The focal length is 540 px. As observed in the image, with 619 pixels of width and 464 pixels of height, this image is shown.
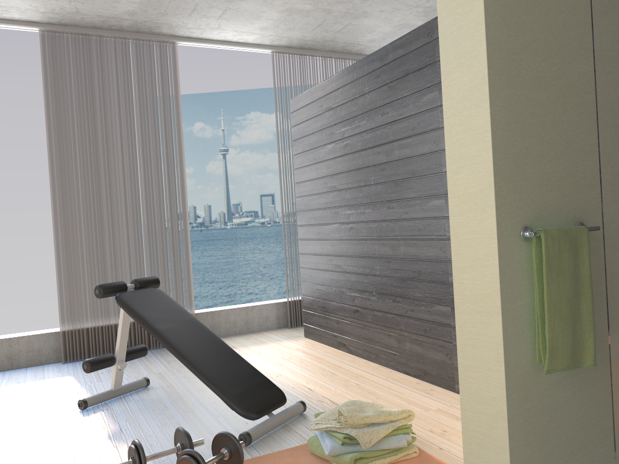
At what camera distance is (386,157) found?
3534 millimetres

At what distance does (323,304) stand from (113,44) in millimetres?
2849

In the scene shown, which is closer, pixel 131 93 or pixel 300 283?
pixel 131 93

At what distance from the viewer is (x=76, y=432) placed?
2.83m

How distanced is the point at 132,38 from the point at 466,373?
4.17 m

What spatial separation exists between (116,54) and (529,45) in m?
3.89

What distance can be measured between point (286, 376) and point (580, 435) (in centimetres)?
220

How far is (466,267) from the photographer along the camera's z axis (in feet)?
5.49

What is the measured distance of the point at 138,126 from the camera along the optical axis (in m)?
4.68

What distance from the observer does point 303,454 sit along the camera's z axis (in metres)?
2.38

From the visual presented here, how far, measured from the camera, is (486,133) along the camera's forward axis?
1.57m

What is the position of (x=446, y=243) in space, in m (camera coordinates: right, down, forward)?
(0.78, 0.07, 3.06)

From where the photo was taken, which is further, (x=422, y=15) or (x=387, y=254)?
(x=422, y=15)

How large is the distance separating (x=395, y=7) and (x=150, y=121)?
231 cm

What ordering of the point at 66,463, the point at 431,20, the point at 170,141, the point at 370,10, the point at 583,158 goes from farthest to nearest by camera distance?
the point at 170,141, the point at 370,10, the point at 431,20, the point at 66,463, the point at 583,158

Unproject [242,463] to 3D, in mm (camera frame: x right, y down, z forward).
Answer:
(-271, 939, 2178)

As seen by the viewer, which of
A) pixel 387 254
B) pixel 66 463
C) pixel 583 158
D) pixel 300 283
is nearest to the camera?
pixel 583 158

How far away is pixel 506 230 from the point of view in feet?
5.16

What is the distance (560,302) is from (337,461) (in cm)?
115

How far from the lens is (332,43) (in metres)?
5.25

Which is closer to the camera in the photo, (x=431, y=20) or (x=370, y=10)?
(x=431, y=20)

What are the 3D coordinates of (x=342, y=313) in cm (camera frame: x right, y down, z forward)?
(26, 64, 419)

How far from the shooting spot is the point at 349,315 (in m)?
4.10
